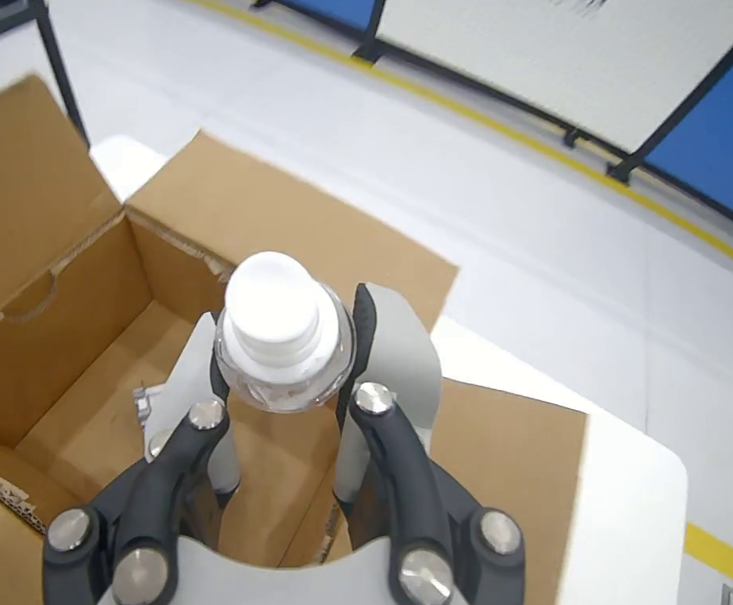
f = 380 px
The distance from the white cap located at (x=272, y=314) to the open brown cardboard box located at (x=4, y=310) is 0.306 meters.
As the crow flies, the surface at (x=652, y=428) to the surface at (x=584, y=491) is 1.144 meters.
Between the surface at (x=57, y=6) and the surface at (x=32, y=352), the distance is 2.506 meters.
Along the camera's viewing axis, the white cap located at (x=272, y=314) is 0.080 meters out.
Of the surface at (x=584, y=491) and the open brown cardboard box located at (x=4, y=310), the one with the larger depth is the surface at (x=584, y=491).
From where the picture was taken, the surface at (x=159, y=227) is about 0.326 meters away.
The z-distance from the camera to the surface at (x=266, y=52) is 1.916 meters.
